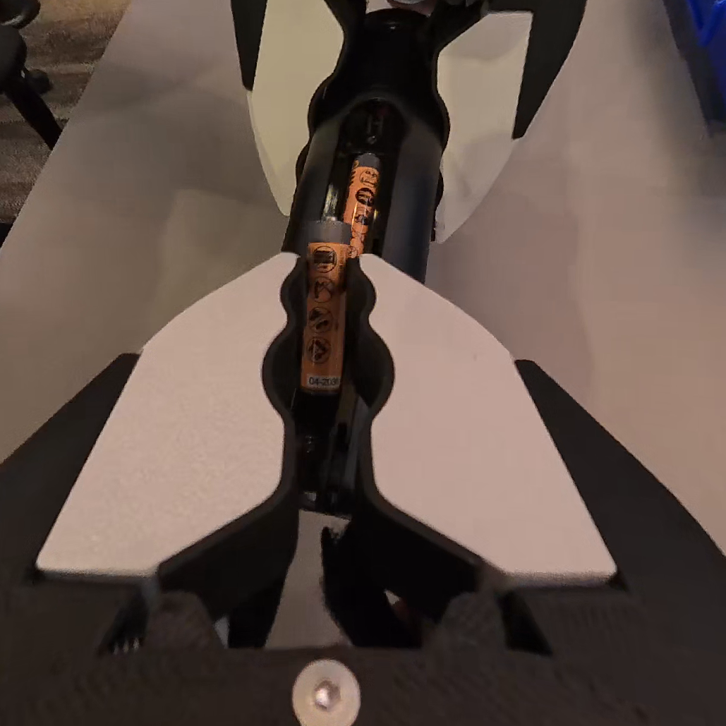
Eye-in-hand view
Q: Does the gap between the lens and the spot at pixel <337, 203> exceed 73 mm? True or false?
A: True.
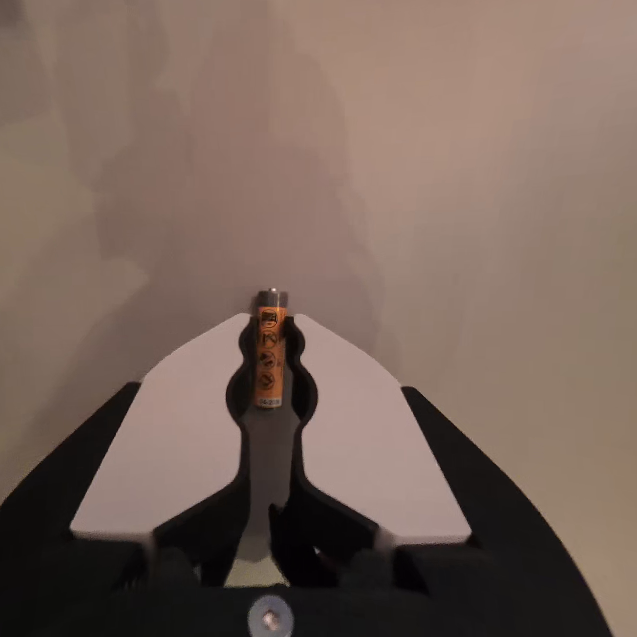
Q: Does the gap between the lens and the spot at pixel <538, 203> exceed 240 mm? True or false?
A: False.
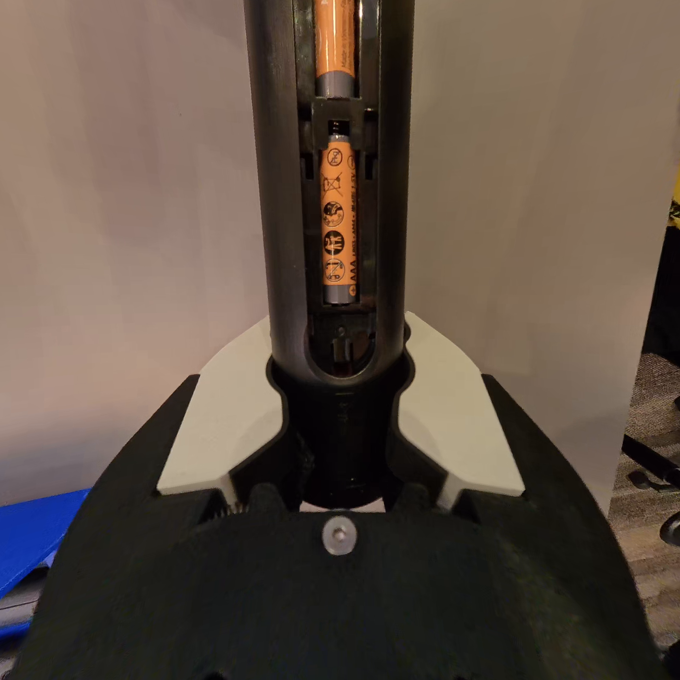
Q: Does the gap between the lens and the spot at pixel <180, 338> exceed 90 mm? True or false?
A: True.
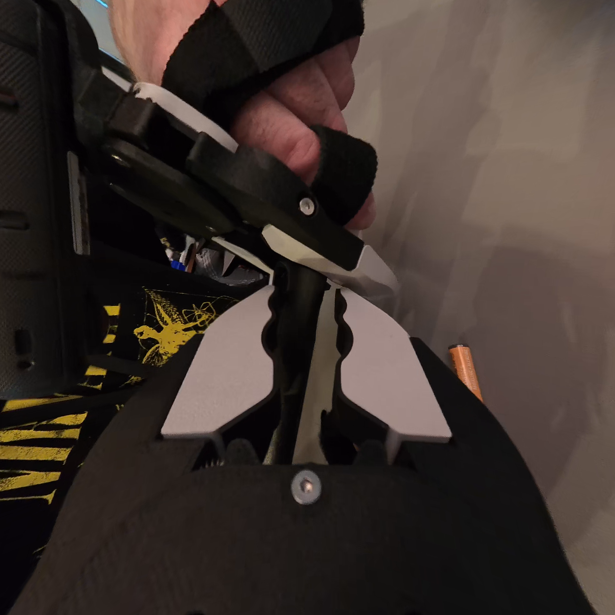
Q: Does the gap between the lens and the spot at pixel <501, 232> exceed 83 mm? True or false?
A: True.
